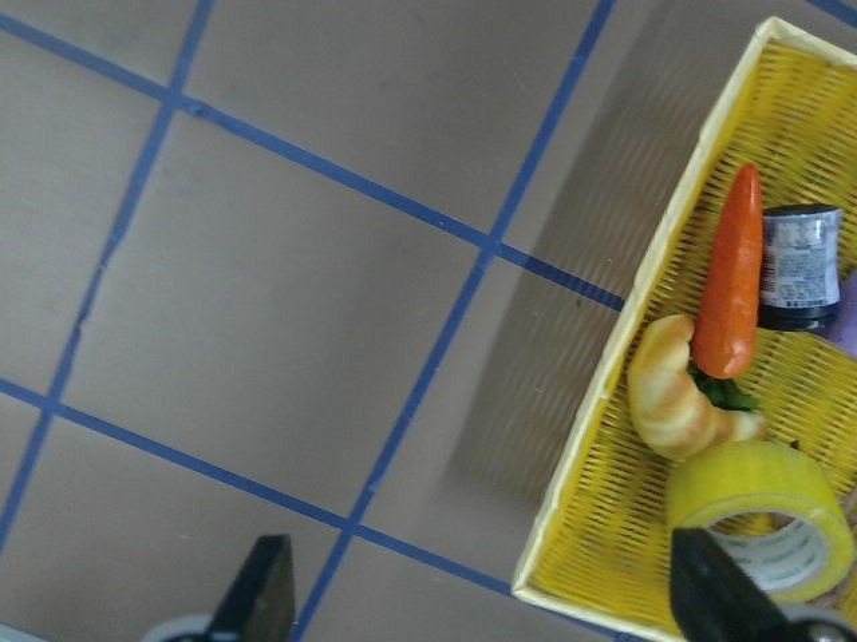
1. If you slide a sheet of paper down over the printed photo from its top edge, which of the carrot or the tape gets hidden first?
the carrot
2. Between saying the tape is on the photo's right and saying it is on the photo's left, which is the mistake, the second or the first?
the second
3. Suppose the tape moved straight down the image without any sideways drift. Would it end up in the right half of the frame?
yes
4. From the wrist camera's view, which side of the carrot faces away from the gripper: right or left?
right
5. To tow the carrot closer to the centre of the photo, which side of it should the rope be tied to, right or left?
left
